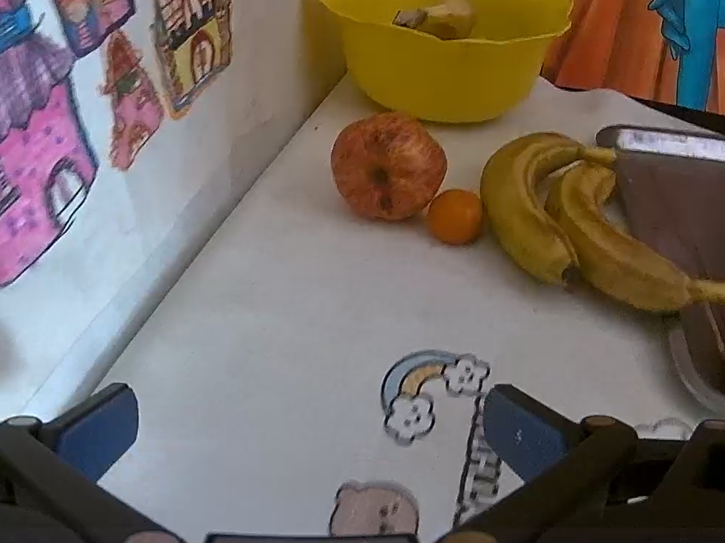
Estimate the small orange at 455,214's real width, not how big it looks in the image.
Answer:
approximately 0.032 m
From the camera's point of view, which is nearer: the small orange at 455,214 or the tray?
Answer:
the small orange
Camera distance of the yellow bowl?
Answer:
approximately 0.371 m
